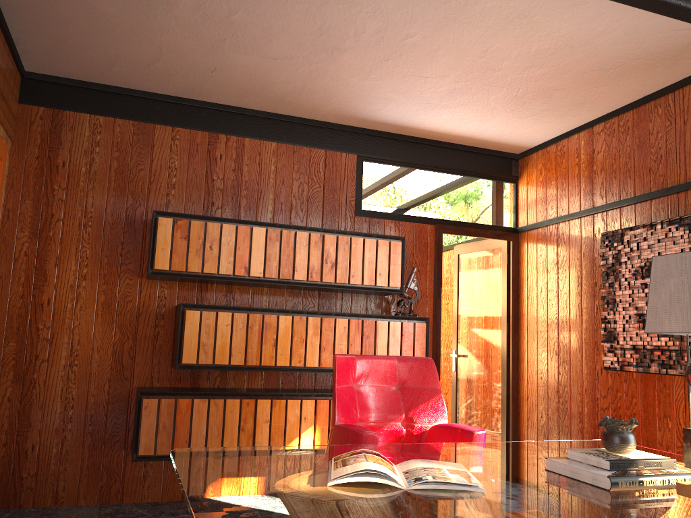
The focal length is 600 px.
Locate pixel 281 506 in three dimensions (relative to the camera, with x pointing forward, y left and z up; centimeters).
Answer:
(139, 15, -58)

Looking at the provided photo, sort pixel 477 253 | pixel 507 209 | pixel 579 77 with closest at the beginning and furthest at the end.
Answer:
pixel 579 77 < pixel 507 209 < pixel 477 253

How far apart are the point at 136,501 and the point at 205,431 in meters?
0.65

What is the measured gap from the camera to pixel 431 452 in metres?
2.16

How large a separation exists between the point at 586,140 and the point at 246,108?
2.35 m

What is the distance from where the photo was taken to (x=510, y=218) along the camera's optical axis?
15.8 ft

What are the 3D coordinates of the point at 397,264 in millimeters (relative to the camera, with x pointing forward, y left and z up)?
(4036, -348, -39)

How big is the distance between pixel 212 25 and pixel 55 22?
82 cm

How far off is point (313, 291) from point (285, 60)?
5.11 ft

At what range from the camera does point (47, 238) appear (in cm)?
362

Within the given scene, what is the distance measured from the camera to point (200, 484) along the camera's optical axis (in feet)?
5.12

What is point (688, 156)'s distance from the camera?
3.35 m

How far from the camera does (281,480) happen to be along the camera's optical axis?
1.64m

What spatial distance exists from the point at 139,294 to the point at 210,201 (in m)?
0.76

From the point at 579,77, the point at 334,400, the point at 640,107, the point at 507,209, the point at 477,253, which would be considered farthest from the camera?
the point at 477,253

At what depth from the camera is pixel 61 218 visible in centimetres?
366

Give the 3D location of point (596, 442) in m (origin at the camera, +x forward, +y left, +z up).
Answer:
(2.57, -1.08, -0.79)

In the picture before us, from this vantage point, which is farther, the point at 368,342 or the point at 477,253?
the point at 477,253

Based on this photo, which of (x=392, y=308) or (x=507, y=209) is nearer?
(x=392, y=308)

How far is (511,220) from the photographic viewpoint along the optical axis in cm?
480

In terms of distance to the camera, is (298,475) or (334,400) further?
(334,400)

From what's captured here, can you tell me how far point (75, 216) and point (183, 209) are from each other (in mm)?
643

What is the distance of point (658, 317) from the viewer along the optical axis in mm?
2077
